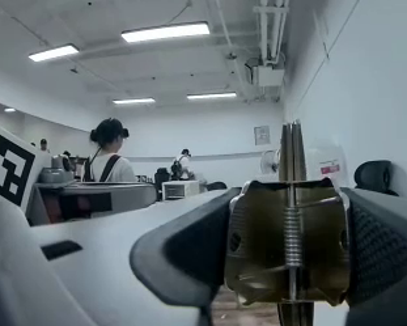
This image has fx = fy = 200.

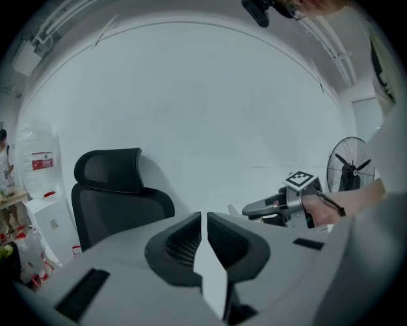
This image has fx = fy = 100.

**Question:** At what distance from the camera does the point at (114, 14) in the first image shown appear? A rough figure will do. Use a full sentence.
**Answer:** The point at (114, 14) in the first image shown has a depth from the camera of 3.1 metres.

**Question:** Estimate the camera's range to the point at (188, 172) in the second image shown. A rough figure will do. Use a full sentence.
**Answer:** The point at (188, 172) in the second image shown has a depth from the camera of 0.4 metres.

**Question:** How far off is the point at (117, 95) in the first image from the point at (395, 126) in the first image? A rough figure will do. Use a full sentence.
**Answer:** The direct distance between the point at (395, 126) in the first image and the point at (117, 95) in the first image works out to 7.3 metres.

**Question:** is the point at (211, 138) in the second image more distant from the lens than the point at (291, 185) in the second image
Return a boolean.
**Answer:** True

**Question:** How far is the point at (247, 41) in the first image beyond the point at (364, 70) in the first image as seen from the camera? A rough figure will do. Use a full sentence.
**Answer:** The depth offset of the point at (247, 41) in the first image relative to the point at (364, 70) in the first image is 2.4 metres.

